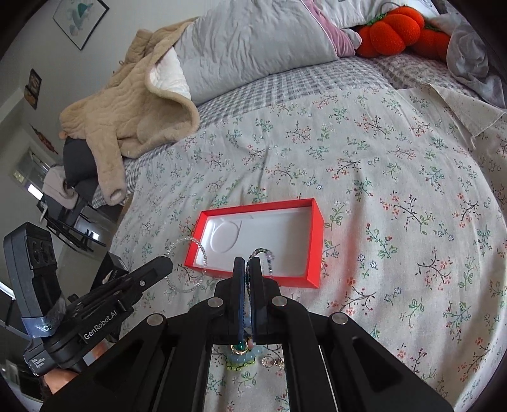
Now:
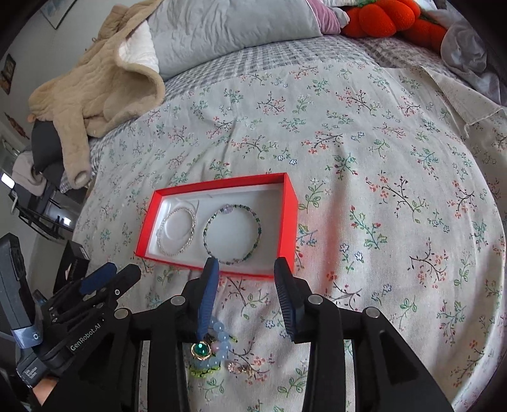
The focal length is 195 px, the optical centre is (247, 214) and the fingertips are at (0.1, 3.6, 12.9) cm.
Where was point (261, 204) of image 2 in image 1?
[293, 224]
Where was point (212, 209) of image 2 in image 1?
[253, 227]
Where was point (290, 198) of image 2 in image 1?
[317, 219]
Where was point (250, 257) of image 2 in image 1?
[284, 267]
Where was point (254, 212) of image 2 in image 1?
[287, 230]
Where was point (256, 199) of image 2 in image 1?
[289, 219]
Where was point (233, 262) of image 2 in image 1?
[270, 271]
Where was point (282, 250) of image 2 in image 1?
[311, 261]
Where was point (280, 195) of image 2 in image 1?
[309, 216]
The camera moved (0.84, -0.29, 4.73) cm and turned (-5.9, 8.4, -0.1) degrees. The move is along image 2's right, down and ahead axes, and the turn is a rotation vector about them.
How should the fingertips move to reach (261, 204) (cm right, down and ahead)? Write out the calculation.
In image 1: (293, 224)
Lens distortion: small
With the camera's turn undone = (293, 224) rotated by (5.9, -8.4, 0.1) degrees = (264, 204)
Shift in x = 264 - 261 = 3 px, too small to triangulate
Depth by eye ≈ 18.6 cm
Right of the camera = (x - centre x) × depth / focal length = (261 - 247) × 18.6 / 195 = 1.3 cm
Down from the camera = (y - centre y) × depth / focal length = (204 - 214) × 18.6 / 195 = -1.0 cm
From the fingertips = (right, down, depth) - fingertips = (1.3, -1.0, 18.6) - (0.1, 3.6, 12.9) = (1.2, -4.6, 5.7) cm
Between the fingers? no
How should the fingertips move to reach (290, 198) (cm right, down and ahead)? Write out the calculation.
In image 1: (317, 219)
Lens distortion: small
With the camera's turn undone = (317, 219) rotated by (5.9, -8.4, 0.1) degrees = (286, 199)
Shift in x = 286 - 290 = -4 px, too small to triangulate
Depth by eye ≈ 18.0 cm
Right of the camera = (x - centre x) × depth / focal length = (290 - 247) × 18.0 / 195 = 4.0 cm
Down from the camera = (y - centre y) × depth / focal length = (198 - 214) × 18.0 / 195 = -1.5 cm
From the fingertips = (right, down, depth) - fingertips = (4.0, -1.5, 18.0) - (0.1, 3.6, 12.9) = (3.9, -5.1, 5.1) cm
Between the fingers? no
